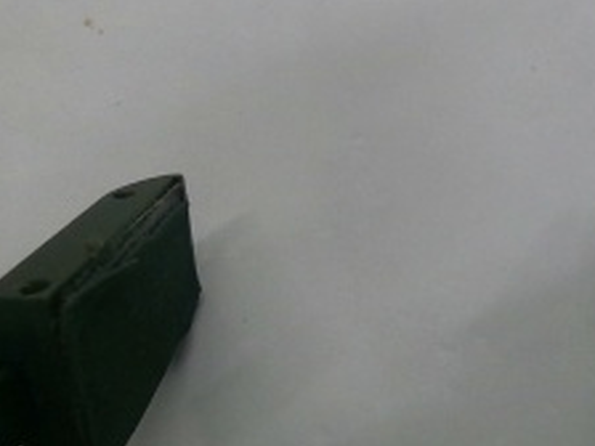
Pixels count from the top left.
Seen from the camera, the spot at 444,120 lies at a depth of 11.4 cm.
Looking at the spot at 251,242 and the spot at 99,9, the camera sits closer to the spot at 251,242.
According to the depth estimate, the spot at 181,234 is 9.2 cm from the camera.
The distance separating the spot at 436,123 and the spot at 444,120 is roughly 0.2 cm.
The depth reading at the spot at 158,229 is 8.5 cm.
